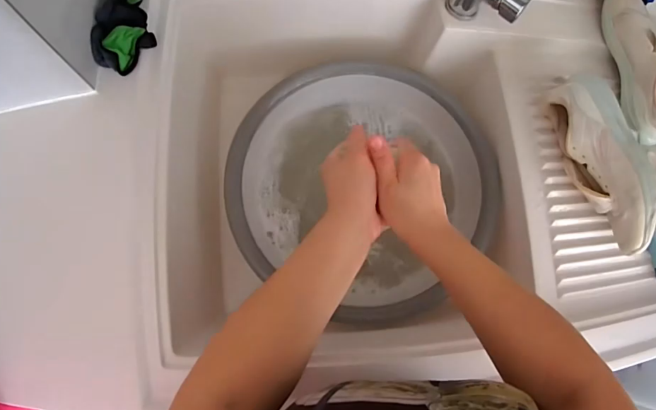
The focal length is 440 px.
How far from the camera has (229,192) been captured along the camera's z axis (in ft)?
1.904

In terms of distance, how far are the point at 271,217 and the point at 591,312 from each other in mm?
482

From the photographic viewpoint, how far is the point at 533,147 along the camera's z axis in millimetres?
548

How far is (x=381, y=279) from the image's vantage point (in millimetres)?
625

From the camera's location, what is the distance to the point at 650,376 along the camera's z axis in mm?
1151

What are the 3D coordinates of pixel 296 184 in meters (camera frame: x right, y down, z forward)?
(-0.046, -0.031, 0.642)

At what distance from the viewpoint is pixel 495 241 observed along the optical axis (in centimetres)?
57.1

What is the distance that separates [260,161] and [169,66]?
20.0 cm

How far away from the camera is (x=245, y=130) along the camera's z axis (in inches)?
23.20

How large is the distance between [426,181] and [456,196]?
248 millimetres

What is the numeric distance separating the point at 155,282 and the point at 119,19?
0.331 m

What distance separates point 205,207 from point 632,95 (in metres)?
0.666

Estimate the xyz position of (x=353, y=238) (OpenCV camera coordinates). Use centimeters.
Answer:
(2.4, 3.2, 41.4)

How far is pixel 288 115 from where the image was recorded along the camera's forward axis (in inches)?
25.94

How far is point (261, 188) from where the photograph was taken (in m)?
0.630

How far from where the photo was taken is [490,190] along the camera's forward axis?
590 mm

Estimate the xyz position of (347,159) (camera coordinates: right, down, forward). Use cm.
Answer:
(1.9, -4.6, 43.9)

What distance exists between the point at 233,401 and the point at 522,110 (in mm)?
518
